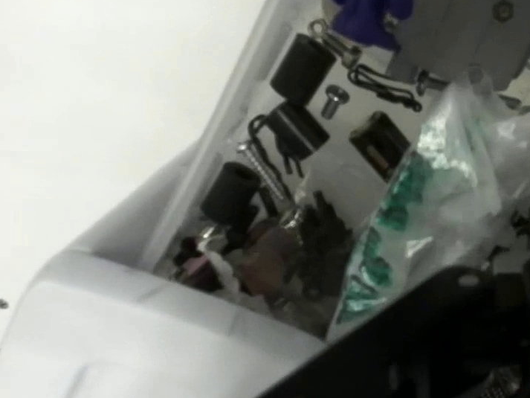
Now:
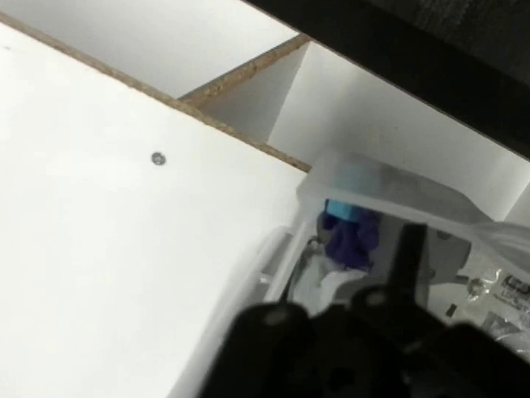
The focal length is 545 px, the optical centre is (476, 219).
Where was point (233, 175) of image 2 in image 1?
[212, 10]
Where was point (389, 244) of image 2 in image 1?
[429, 20]
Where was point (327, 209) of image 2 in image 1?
out of view
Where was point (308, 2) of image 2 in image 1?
out of view
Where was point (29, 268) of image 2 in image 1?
out of view
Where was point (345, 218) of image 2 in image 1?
out of view
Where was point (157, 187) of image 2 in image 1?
[116, 17]
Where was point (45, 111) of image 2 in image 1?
out of view
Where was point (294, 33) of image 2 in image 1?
out of view
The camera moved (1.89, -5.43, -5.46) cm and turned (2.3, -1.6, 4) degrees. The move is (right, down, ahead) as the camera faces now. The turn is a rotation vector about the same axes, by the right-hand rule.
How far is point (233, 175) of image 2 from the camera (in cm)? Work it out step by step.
Match in image 1: (212, 10)
Lens distortion: small
Corrected for the turn = (212, 10) rotated by (-2.3, 1.6, -4) degrees = (221, 55)
Shift in y = 55 - 175 = -120 px
Pixels from centre = 55 - 219 = -164 px
Depth = (focal length * move down - pixels from centre * move ahead) / shift = (545 * (-5.43) - (-164) * (-5.46)) / (-120) = (-2959.35 - 895.44) / (-120) = -3854.79 / (-120) = 32.1 cm
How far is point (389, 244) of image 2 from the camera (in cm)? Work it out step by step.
Match in image 1: (429, 20)
Lens distortion: small
Corrected for the turn = (429, 20) rotated by (-2.3, 1.6, -4) degrees = (432, 48)
Shift in y = 48 - 244 = -196 px
Pixels from centre = 48 - 219 = -171 px
Depth = (focal length * move down - pixels from centre * move ahead) / shift = (545 * (-5.43) - (-171) * (-5.46)) / (-196) = (-2959.35 - 933.66) / (-196) = -3893.01 / (-196) = 19.9 cm
